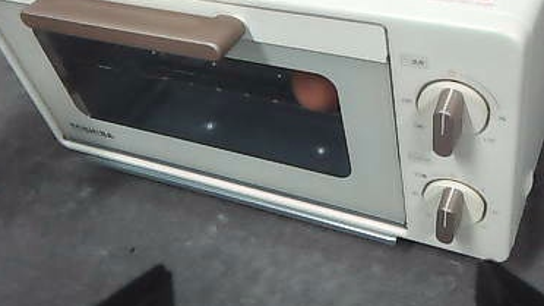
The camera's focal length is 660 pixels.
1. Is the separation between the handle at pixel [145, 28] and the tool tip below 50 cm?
yes
